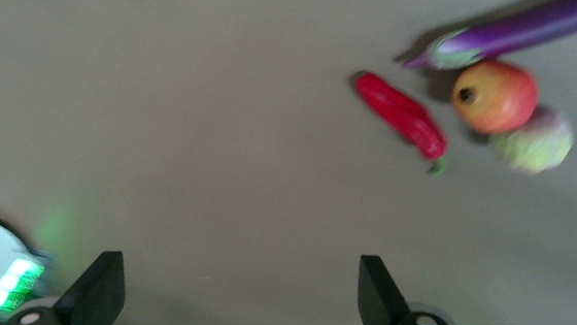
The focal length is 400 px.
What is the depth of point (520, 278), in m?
0.613
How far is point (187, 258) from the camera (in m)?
0.625
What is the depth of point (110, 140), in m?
0.520
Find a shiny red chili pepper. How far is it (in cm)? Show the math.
Pixel: (398, 108)
Edges: (364, 73), (443, 155)
Size in the image = sqrt((443 - 364)**2 + (155 - 73)**2) = 114 px
Real size ~ 13.3 cm
Depth = focal length * real size / size in the image = 400 * 13.3 / 114 = 46.7 cm
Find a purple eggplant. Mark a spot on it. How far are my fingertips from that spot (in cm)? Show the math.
Where the fingertips would meet: pixel (241, 277), depth ~ 16.4 cm
Purple eggplant: pixel (546, 23), depth ~ 38.6 cm
Ahead = object depth - fingertip depth = 38.6 - 16.4 = 22.2 cm
Right of the fingertips ~ 28.3 cm
Down from the fingertips ~ -16.3 cm
Straight-line distance = sqrt(ahead**2 + right**2 + down**2) = sqrt(22.2**2 + 28.3**2 + (-16.3)**2) = 39.5 cm
